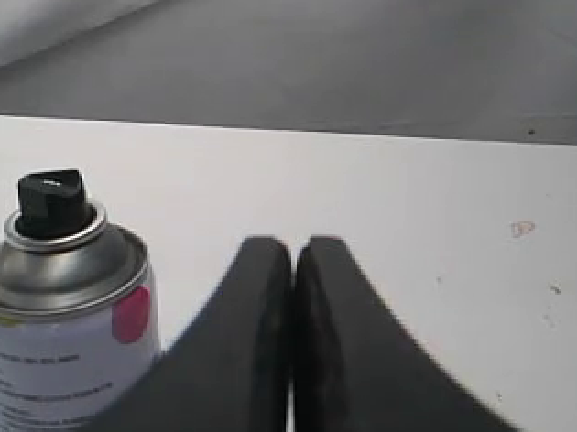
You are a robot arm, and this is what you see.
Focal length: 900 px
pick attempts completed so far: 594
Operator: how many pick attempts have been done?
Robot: 594 pick attempts
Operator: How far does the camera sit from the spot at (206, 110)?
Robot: Along the camera's viewing axis, the spot at (206, 110) is 42.1 inches out.
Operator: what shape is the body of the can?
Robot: it's a cylinder.
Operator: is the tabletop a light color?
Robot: yes, the tabletop is white.
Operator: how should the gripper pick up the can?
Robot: grip its sides, avoid the nozzle
